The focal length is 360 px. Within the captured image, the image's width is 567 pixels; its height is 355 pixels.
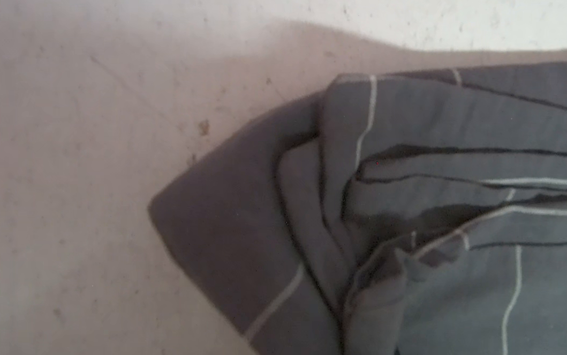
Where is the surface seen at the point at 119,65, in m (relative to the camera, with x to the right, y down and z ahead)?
(-0.033, -0.022, 0.083)

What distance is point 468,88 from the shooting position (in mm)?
84

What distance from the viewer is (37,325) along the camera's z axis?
9.5 cm

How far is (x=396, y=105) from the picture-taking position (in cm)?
8.1

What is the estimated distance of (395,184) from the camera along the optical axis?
0.280 ft

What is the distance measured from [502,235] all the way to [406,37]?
5.7 cm

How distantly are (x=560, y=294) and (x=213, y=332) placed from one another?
0.097 m

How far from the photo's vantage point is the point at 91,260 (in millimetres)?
92

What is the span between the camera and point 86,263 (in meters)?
0.093

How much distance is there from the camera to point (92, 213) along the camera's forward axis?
0.295ft

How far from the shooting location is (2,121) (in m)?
0.085

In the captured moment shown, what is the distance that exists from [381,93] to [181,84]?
0.146 feet

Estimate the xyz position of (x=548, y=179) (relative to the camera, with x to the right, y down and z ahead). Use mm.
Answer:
(74, 1, 87)

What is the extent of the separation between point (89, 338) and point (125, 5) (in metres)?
0.070

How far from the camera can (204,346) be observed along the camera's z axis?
3.93 inches

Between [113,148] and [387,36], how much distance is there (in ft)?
0.220

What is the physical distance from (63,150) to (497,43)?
0.350 feet

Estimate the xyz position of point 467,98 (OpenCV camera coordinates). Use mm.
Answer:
(47, -19, 83)
